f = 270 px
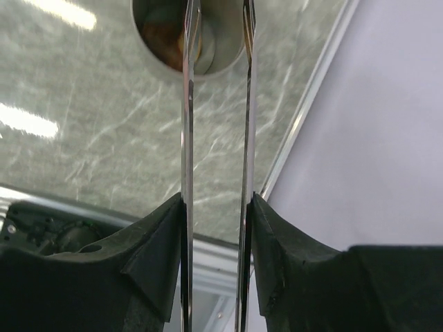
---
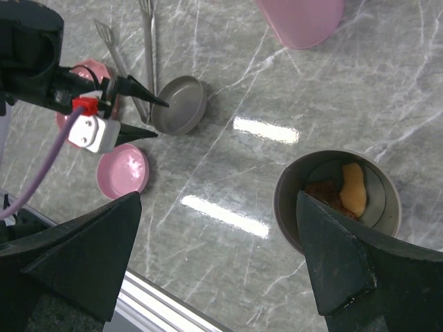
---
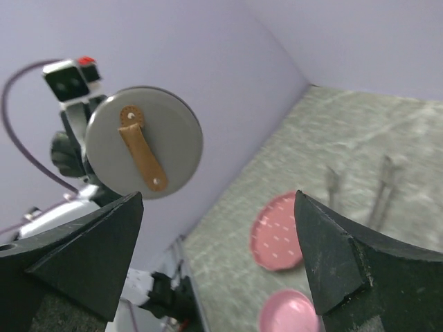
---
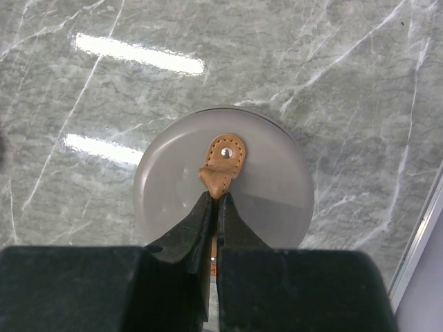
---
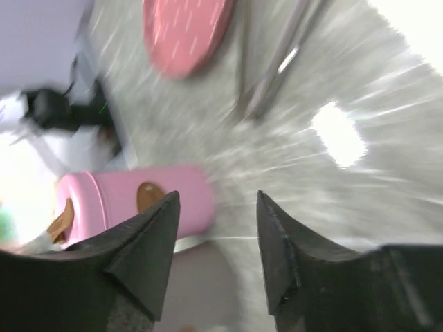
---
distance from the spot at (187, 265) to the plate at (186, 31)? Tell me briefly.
Just about 30.1 cm.
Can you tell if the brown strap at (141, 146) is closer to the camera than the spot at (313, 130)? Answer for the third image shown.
yes
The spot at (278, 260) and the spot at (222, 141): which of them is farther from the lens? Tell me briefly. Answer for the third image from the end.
The spot at (222, 141), by depth.
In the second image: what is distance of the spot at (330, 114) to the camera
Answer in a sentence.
That's 38.4 cm.
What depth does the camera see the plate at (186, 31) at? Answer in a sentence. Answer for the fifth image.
Its depth is about 36.1 cm.
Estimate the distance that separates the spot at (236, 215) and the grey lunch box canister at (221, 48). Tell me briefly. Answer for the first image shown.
Estimated: 26.6 cm.
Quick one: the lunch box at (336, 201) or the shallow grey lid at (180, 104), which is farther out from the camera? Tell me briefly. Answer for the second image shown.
The shallow grey lid, I'd say.
